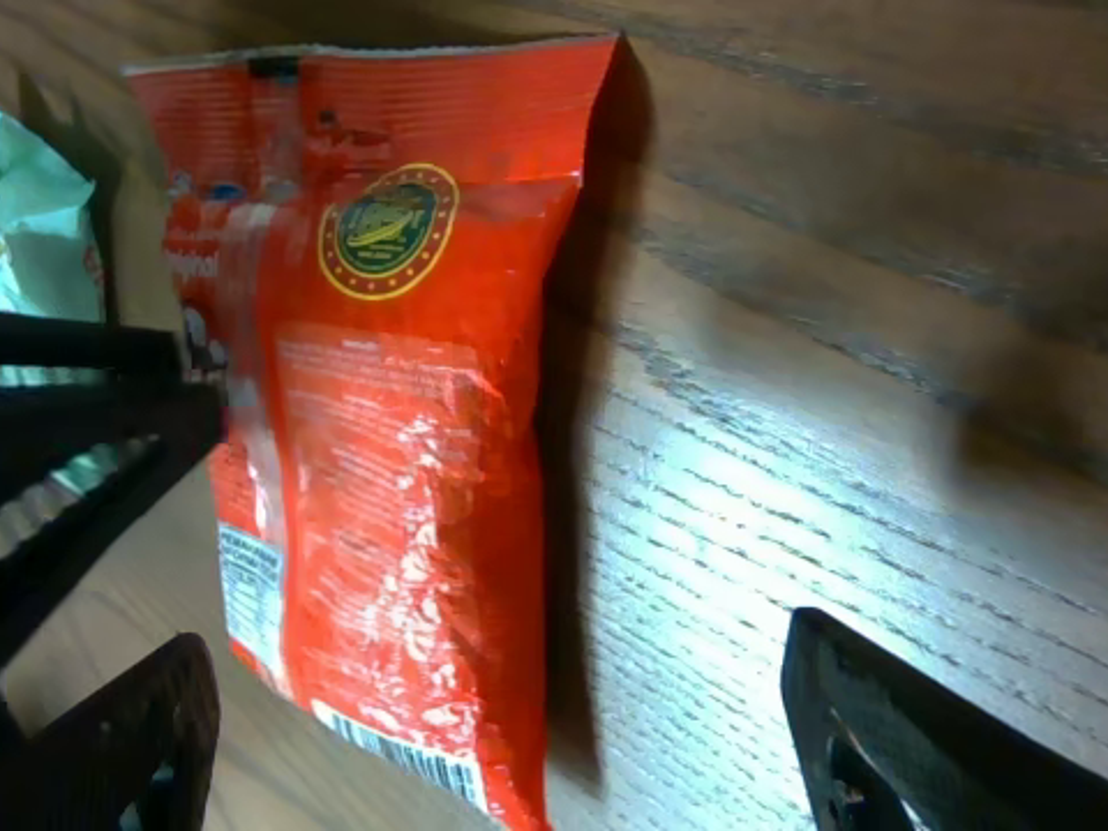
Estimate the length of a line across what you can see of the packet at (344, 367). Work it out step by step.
Real span: about 14.2 cm
Edge pixels: (315, 715), (372, 53)
Span in pixels = sqrt((372 - 315)^2 + (715 - 53)^2) = 664 px
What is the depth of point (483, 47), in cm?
13.2
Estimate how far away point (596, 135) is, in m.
0.131
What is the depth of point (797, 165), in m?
0.112
